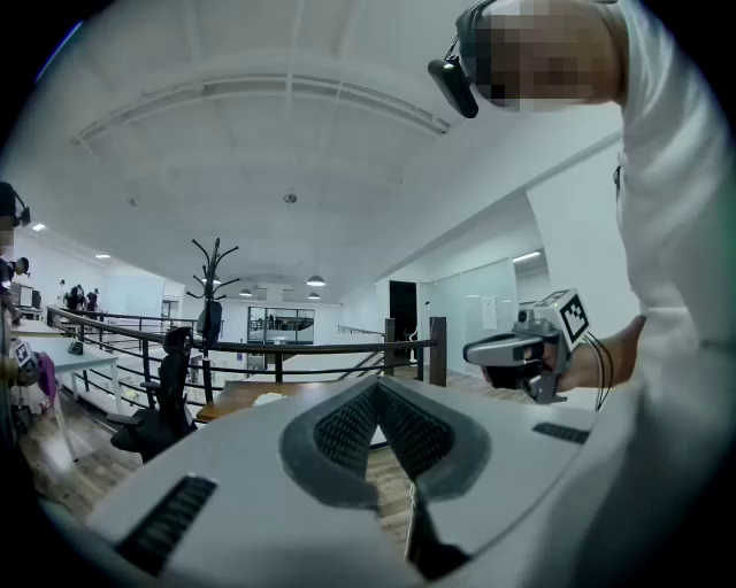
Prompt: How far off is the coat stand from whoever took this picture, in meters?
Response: 0.9 m

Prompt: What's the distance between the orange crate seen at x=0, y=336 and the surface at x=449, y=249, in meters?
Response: I can't see the orange crate here.

